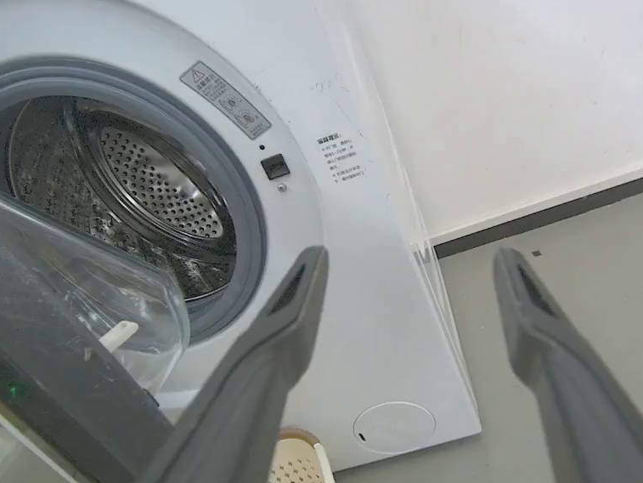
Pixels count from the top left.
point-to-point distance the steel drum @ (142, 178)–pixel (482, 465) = 79.8 cm
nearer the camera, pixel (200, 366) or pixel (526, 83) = Pixel (200, 366)
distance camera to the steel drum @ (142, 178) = 89.1 cm
